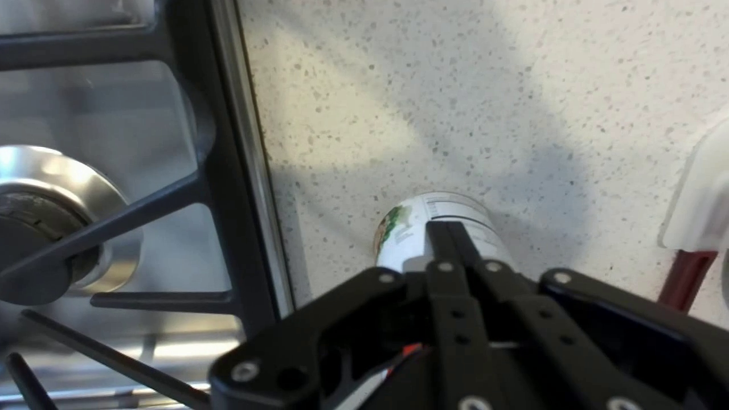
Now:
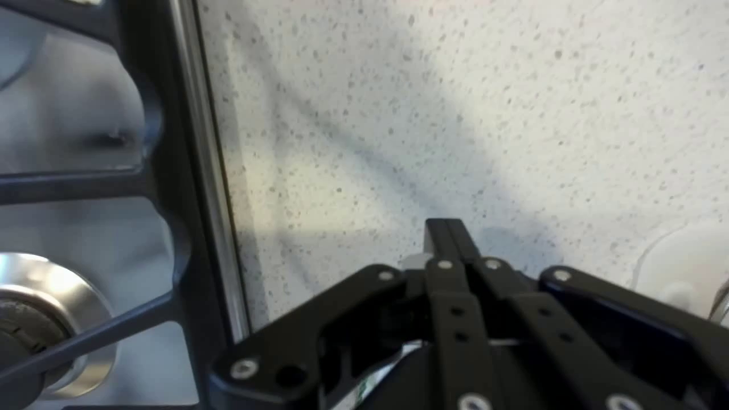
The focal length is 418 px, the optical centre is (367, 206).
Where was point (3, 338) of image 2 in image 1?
[25, 230]
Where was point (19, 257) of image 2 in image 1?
[29, 149]
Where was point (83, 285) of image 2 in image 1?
[101, 180]
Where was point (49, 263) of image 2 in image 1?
[63, 156]
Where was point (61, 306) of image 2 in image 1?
[80, 201]
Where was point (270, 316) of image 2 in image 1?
[296, 211]
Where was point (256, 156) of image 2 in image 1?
[279, 27]
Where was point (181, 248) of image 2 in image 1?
[205, 125]
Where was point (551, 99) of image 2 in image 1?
out of view
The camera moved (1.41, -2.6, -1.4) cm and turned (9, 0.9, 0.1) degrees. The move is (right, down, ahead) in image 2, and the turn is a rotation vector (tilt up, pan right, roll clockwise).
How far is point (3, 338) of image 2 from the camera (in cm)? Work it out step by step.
Same point in image 1: (25, 230)
Lens distortion: small
With the camera's turn undone = (25, 230) rotated by (-9, -0.9, -0.1) degrees = (6, 298)
Parallax in y = 298 - 338 = -40 px
Pixels from centre = 298 - 206 = 92 px
Depth = (focal length × move down - pixels from centre × move ahead) / parallax = (418 × (-2.6) - 92 × (-1.4)) / (-40) = (-1086.8 - (-128.8)) / (-40) = -958 / (-40) = 23.9 cm
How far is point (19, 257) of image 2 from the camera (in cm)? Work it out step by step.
Same point in image 1: (29, 149)
Lens distortion: small
With the camera's turn undone = (29, 149) rotated by (-9, -0.9, -0.1) degrees = (21, 215)
Parallax in y = 215 - 257 = -42 px
Pixels from centre = 215 - 206 = 9 px
Depth = (focal length × move down - pixels from centre × move ahead) / parallax = (418 × (-2.6) - 9 × (-1.4)) / (-42) = (-1086.8 - (-12.6)) / (-42) = -1074.2 / (-42) = 25.6 cm
